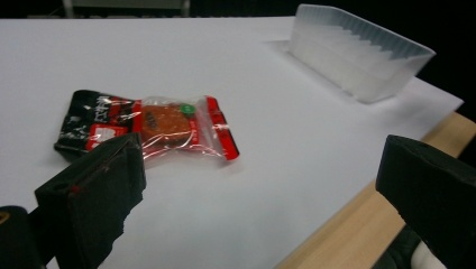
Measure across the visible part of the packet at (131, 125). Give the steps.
True span ≈ 15.6 cm
Edge pixels: (63, 122), (229, 130)
Apparent span = sqrt((229 - 63)^2 + (130 - 122)^2) = 166 px
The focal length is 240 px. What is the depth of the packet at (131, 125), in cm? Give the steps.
Distance = focal length * true span / apparent span = 240 * 15.6 / 166 = 22.6 cm
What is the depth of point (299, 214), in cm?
22.3
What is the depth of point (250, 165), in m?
0.26
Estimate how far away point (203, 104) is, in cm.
29.5
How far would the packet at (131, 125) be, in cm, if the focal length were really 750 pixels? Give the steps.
Distance = focal length * true span / apparent span = 750 * 15.6 / 166 = 70.5 cm
